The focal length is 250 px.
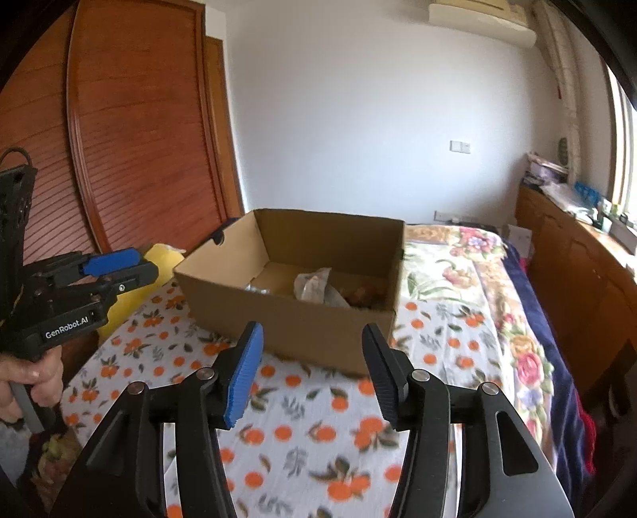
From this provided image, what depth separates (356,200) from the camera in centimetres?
203.5

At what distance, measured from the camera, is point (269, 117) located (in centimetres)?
183.7

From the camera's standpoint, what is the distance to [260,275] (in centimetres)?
50.6

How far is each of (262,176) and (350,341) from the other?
86.04 inches

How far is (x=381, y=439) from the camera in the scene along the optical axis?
213 mm

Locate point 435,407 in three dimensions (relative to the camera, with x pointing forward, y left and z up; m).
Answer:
(0.059, -0.038, -0.044)

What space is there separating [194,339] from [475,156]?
2.101 m

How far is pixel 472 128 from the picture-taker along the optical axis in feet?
4.502

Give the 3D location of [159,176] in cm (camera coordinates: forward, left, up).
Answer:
(82.2, 62.5, 35.8)

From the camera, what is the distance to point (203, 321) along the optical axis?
1.196ft

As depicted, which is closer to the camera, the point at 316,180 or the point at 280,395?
the point at 280,395

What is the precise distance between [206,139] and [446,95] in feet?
5.550

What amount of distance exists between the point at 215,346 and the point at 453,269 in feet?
3.047

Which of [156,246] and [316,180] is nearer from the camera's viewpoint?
[156,246]

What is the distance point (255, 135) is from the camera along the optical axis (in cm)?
196.4

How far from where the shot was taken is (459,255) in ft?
3.229

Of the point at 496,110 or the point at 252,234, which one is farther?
the point at 496,110

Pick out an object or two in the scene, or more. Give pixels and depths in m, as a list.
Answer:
- floral bedspread (457, 271): 0.886 m
